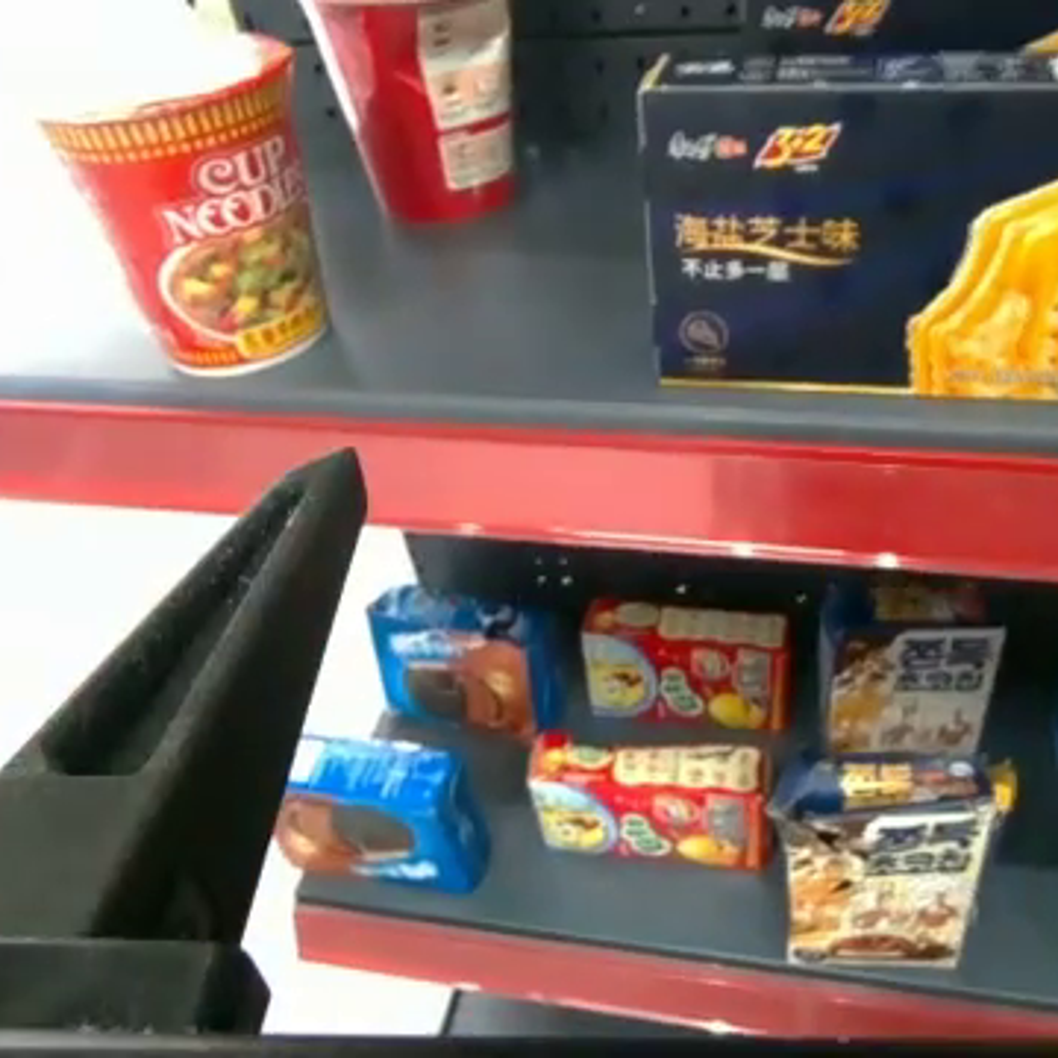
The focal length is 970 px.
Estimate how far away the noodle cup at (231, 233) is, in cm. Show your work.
Actual size ≈ 10.4 cm
Endpoints: (164, 88), (289, 357)
Size in the image = √((289 − 164)² + (357 − 88)²) = 297 px
Depth = focal length × actual size / size in the image = 970 × 10.4 / 297 = 34.0 cm
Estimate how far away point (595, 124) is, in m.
0.547
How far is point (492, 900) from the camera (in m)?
0.641
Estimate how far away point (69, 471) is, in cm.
40.2
